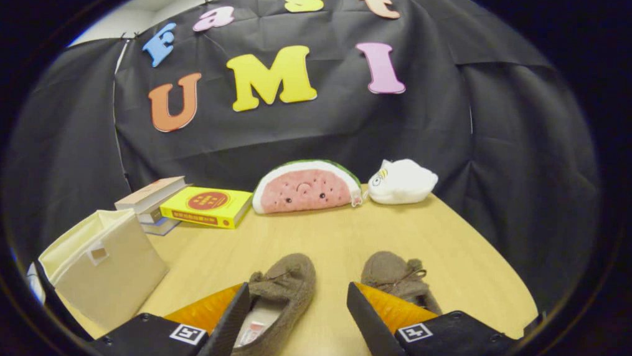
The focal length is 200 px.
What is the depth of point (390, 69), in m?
0.63
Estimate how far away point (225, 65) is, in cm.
65.7
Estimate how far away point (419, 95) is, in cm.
67.0
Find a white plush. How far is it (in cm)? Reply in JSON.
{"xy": [401, 182], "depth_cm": 49.1}
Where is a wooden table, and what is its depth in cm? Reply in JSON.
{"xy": [335, 236], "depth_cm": 43.5}
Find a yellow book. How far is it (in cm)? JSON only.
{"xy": [206, 207], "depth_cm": 53.4}
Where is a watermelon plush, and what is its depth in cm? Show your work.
Location: (306, 187)
Edge pixels: (255, 190), (356, 182)
Apparent size = √((356 − 255)² + (190 − 182)²) = 101 px
Physical size ≈ 28.4 cm
Depth = focal length × physical size ÷ apparent size = 200 × 28.4 ÷ 101 = 56.2 cm
